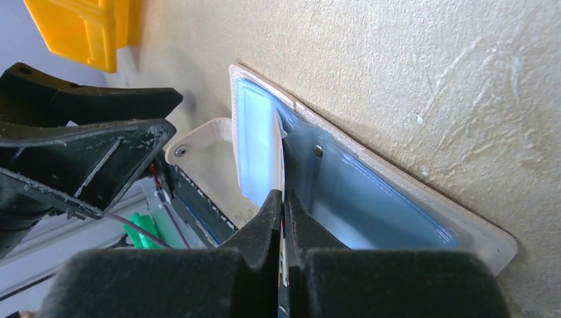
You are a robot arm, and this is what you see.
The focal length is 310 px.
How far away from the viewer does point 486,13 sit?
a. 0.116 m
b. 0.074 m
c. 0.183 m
b

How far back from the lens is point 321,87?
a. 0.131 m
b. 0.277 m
a

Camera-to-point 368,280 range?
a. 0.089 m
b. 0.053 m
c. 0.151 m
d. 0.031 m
d

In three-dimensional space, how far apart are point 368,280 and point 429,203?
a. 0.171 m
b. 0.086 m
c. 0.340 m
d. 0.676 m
b

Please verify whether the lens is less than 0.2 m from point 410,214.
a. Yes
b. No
a

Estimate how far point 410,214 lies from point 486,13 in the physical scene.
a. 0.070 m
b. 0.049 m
a

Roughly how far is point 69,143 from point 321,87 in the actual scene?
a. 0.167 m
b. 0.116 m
a

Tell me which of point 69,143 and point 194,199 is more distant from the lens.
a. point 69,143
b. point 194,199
b

